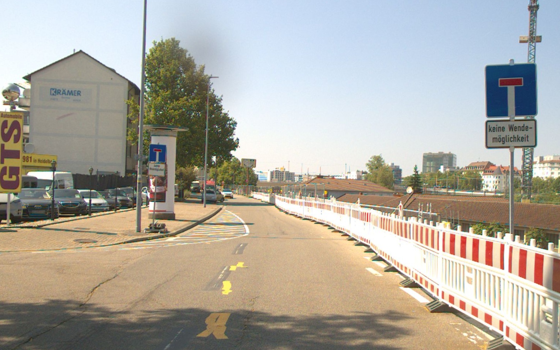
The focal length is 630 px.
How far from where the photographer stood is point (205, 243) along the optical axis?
62.4 feet

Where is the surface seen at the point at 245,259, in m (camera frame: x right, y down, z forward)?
(-0.79, 1.84, 14.31)

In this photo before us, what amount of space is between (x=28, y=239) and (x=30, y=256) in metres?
4.08

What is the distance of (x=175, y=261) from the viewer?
554 inches

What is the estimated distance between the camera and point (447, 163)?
743 centimetres

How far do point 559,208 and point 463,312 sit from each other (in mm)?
55742

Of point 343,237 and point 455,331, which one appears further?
point 343,237

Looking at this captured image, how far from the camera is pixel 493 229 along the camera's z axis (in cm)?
6200

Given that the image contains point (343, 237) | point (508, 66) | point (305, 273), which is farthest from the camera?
point (343, 237)

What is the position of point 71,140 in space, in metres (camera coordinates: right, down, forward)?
(-22.48, -3.50, 69.37)

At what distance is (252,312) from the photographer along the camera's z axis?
311 inches

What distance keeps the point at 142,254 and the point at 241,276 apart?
5.48 meters

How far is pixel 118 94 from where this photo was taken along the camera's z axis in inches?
2749

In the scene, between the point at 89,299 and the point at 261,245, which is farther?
the point at 261,245

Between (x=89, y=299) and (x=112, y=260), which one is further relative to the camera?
(x=112, y=260)

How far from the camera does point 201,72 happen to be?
7397cm

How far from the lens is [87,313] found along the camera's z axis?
792cm

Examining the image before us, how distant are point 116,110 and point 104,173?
21.8 feet

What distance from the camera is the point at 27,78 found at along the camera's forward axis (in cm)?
6894

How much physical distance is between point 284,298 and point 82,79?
214ft

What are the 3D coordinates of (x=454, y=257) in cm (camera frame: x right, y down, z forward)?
(220, 99, 780)

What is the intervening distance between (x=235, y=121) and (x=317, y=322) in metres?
68.6

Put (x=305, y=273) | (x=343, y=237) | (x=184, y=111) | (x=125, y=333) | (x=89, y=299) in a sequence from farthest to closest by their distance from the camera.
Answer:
(x=184, y=111)
(x=343, y=237)
(x=305, y=273)
(x=89, y=299)
(x=125, y=333)
